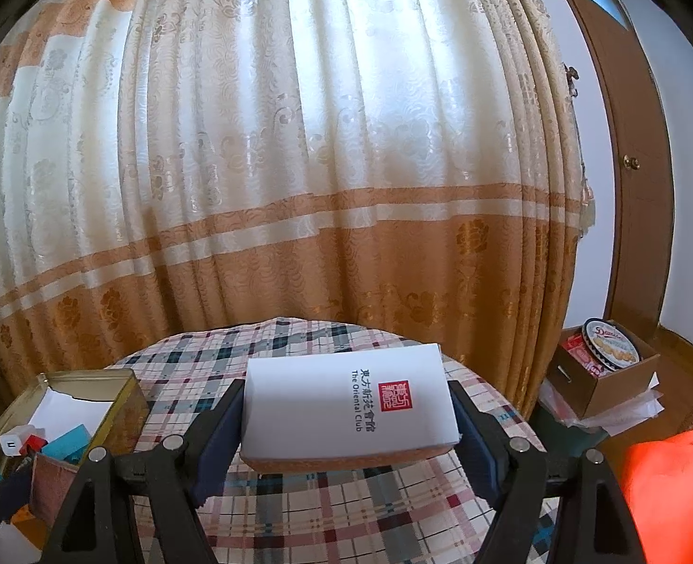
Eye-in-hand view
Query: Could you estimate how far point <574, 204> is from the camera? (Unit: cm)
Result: Looks like 49.1 centimeters.
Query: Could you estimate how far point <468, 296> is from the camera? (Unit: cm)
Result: Looks like 63.6 centimeters.
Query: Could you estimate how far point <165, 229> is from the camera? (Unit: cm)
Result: Looks like 43.7 centimeters.
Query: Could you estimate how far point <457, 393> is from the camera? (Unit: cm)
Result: Looks like 9.5 centimeters.
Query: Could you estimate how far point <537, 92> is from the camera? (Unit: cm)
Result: Looks like 43.8 centimeters.
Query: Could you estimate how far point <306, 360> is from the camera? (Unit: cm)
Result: Looks like 10.6 centimeters.
